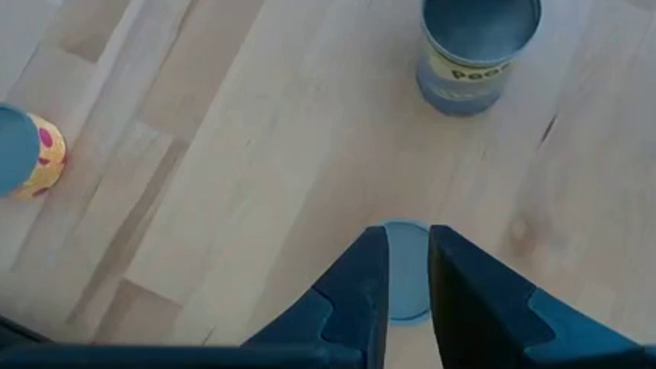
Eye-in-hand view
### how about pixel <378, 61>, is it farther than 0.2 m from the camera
Yes

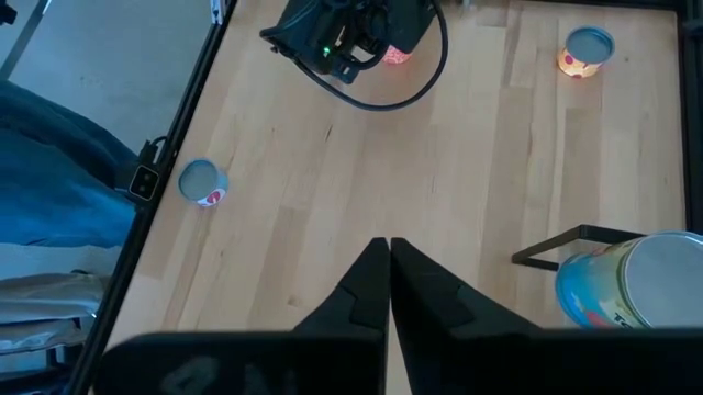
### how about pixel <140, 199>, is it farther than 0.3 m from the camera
Yes

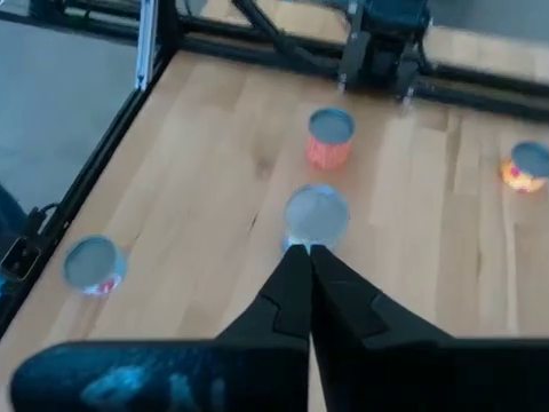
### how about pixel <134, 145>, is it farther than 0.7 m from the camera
No

